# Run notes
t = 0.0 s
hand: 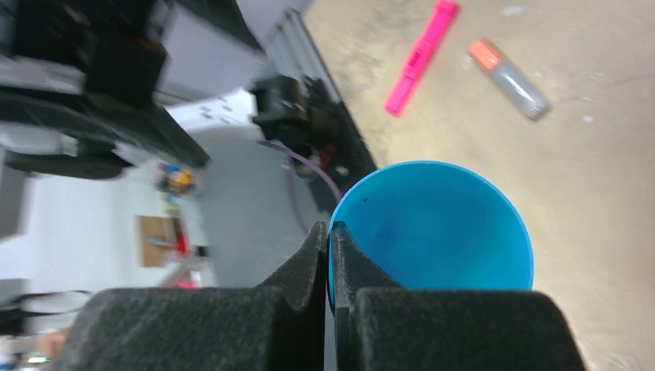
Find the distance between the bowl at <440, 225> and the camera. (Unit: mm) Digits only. 168
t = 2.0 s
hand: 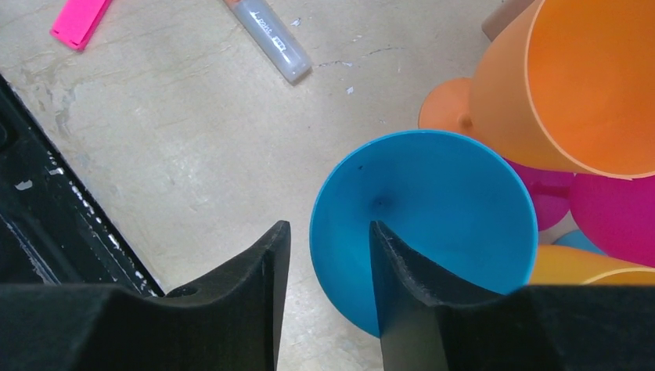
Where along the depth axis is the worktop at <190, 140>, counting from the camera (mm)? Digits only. 288
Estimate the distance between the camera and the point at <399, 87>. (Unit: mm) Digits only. 285
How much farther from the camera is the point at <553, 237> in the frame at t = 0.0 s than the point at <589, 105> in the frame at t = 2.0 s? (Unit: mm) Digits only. 160
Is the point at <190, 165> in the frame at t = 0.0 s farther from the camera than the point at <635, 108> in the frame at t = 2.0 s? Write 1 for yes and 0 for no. 1
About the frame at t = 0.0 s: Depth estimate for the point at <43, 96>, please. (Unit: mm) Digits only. 197
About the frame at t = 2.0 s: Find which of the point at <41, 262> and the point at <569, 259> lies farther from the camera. point at <41, 262>
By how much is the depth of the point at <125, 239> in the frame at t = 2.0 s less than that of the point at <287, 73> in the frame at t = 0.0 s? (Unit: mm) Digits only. 389
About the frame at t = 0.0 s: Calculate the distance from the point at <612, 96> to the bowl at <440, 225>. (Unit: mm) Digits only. 284
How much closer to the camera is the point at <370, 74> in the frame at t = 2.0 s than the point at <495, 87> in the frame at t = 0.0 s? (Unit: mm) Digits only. 112
